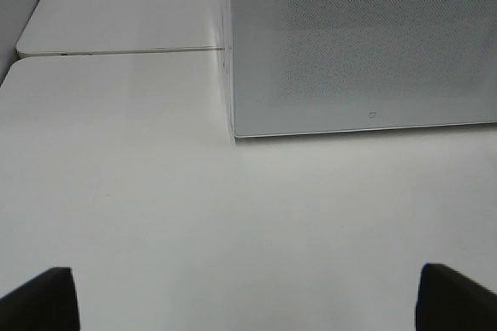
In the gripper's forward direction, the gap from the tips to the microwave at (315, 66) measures 343 millimetres.
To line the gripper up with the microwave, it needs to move 71 millimetres right.
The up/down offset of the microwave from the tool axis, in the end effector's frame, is 34 millimetres up.
